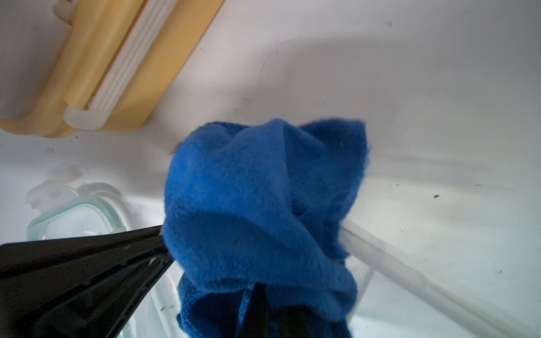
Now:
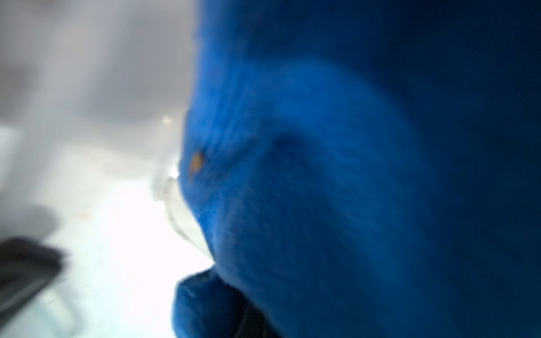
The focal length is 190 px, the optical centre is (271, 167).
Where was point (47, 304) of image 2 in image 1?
[160, 329]
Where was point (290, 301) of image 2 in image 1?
moved
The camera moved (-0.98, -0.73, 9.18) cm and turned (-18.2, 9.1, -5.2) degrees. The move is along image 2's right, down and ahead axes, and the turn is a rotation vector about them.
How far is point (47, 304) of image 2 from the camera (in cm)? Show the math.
Same point in image 1: (160, 329)
Lens distortion: small, but non-square pixels can throw off triangulation
Depth ~ 13.6 cm
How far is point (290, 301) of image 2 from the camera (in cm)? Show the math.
Same point in image 1: it moved, so can't triangulate
Depth ~ 5.7 cm
